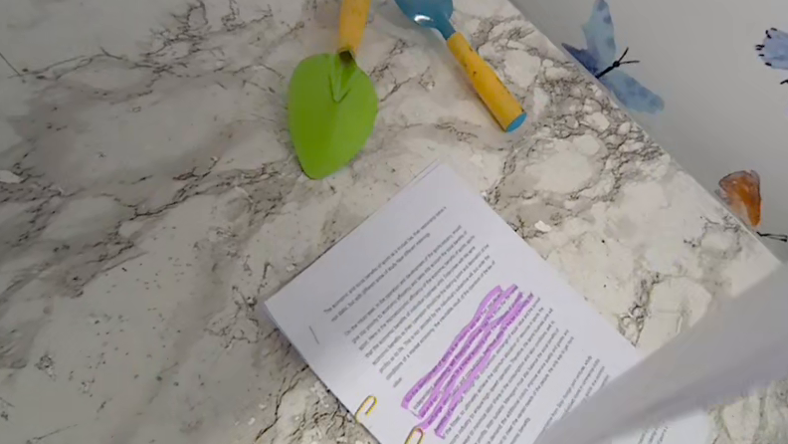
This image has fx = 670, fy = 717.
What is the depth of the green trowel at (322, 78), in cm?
53.1
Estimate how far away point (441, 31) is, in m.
0.639
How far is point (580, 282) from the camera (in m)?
0.566
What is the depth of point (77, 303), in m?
0.383
